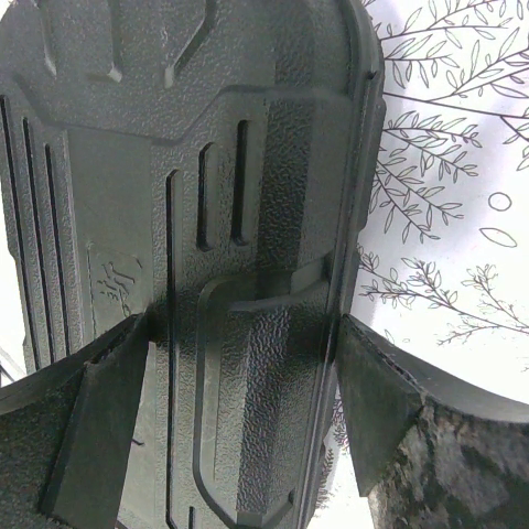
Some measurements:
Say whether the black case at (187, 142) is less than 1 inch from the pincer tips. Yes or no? No.
